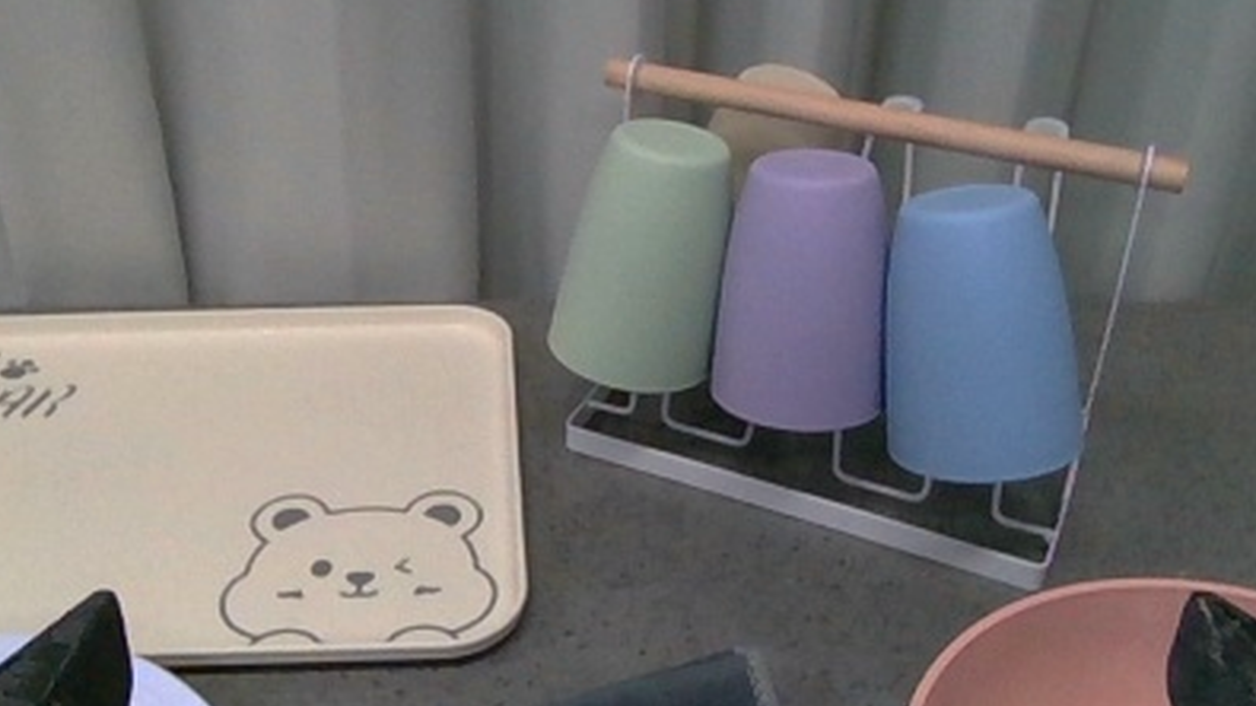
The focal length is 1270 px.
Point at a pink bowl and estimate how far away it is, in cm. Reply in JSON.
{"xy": [1060, 672], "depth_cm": 40.2}
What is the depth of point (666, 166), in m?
0.549
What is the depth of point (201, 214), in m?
0.740
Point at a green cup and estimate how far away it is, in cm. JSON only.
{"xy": [634, 310], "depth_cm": 57.0}
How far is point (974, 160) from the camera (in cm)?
56.6
